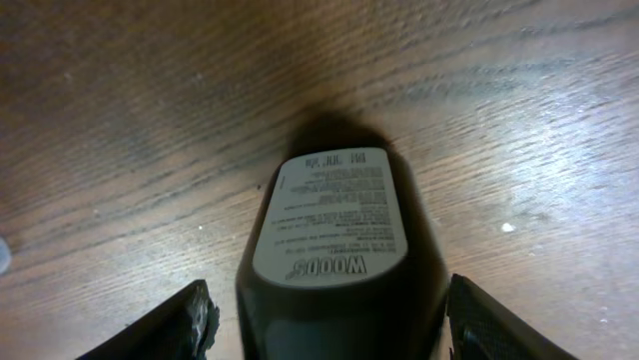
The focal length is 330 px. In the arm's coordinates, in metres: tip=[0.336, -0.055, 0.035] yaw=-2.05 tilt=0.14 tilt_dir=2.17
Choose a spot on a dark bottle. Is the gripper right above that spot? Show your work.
Dark bottle: pixel (342, 280)
Where the gripper would land: (324, 205)
Gap right in the image ≈ 0.007 m
Gap up in the image ≈ 0.025 m, after correcting for the viewing angle (in raw pixels, the point is below the landing spot)
Image right, in the arm's axes = (cos(yaw), sin(yaw)) = (cos(-2.05), sin(-2.05)) = (-0.461, -0.887)
Image up, in the arm's axes = (-sin(yaw), cos(yaw)) = (0.887, -0.461)
Move = gap right × image right + gap up × image up = 0.007 × (-0.461, -0.887) + 0.025 × (0.887, -0.461) = (0.019, -0.018) m
Target = tip + move = (0.336, -0.055) + (0.019, -0.018) = (0.355, -0.073) m
Length of the move = √(0.019² + (-0.018)²) = 0.026 m
Lined up (within 0.02 m)? 0.026 ≥ 0.02, so no
